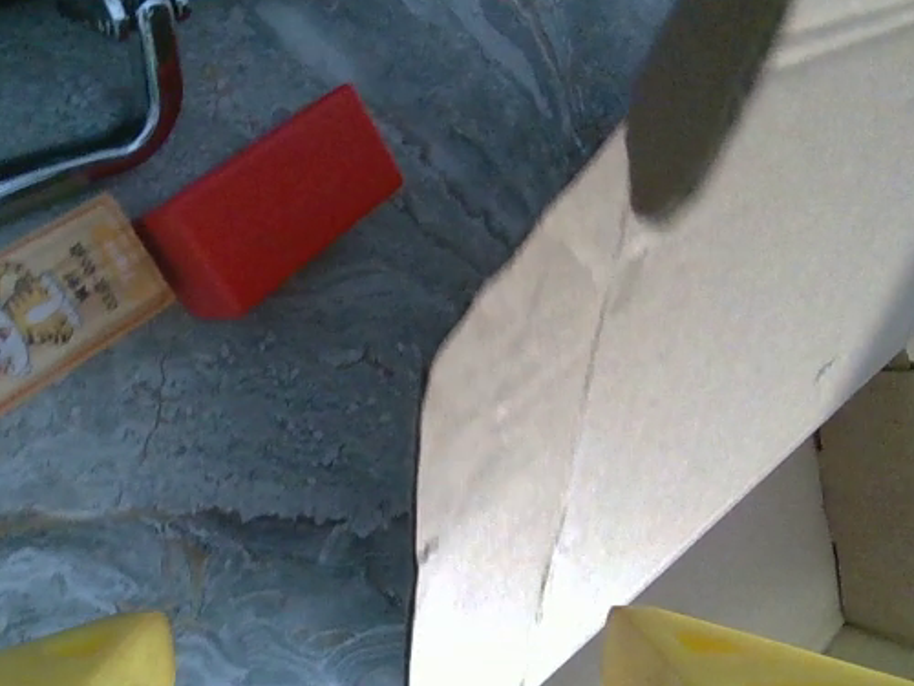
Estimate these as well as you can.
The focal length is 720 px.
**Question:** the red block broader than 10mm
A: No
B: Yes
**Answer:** B

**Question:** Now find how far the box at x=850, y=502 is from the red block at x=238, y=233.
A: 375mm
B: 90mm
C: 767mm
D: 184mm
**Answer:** A

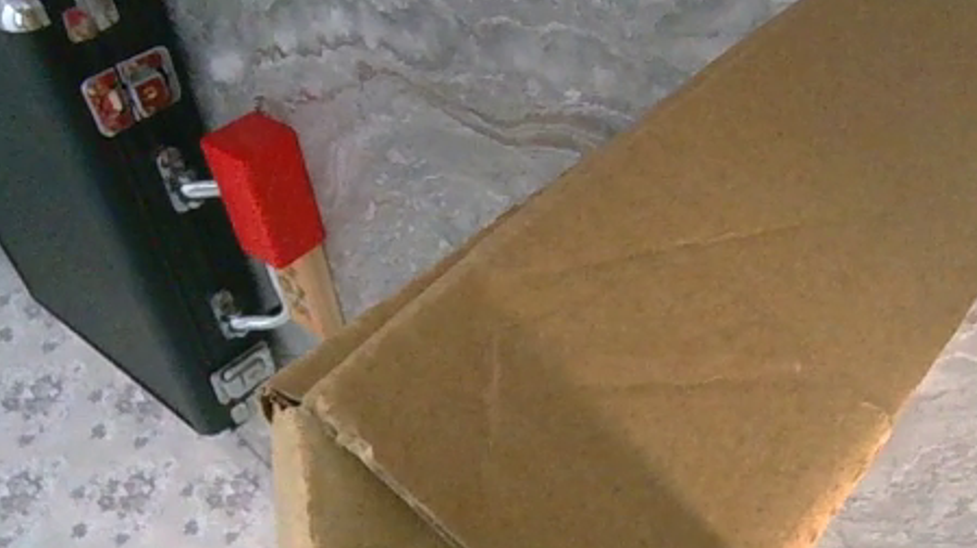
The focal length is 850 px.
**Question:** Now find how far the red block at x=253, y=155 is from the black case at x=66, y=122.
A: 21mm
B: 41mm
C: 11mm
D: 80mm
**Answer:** D

